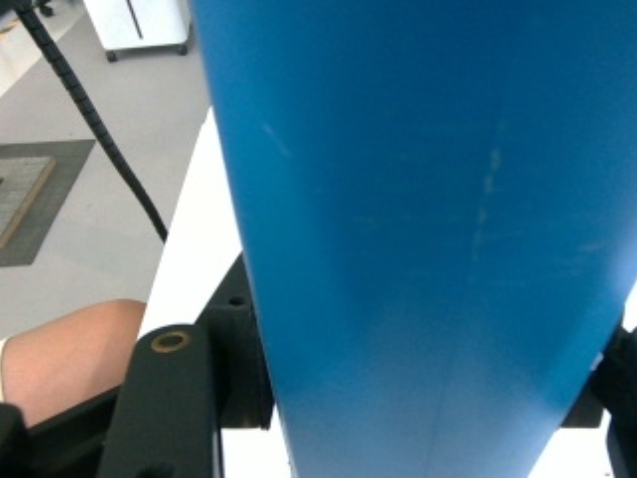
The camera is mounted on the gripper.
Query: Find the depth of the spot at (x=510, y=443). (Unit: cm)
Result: 7.2cm
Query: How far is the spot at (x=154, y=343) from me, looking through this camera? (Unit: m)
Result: 0.074m
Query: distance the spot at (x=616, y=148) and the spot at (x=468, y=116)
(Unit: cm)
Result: 1.4cm
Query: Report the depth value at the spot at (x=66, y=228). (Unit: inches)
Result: 52.4in
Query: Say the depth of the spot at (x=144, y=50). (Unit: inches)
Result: 86.9in
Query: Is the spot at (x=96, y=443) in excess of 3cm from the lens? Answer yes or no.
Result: yes
